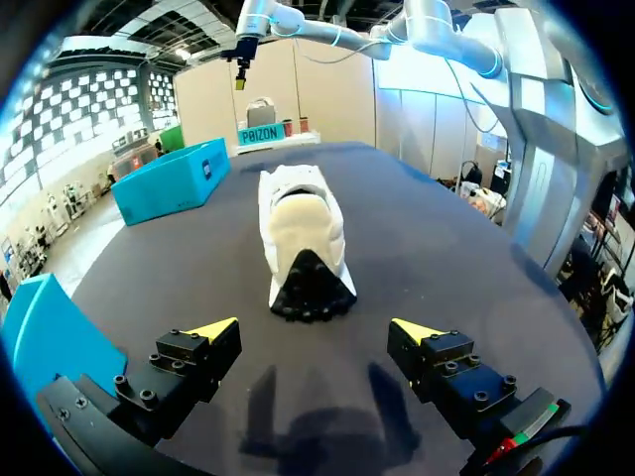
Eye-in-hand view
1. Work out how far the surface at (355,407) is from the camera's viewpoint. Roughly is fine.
13 cm
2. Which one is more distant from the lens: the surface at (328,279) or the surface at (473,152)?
The surface at (473,152)
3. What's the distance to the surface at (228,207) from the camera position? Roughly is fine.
45 cm
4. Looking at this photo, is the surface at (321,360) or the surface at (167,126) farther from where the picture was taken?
The surface at (167,126)
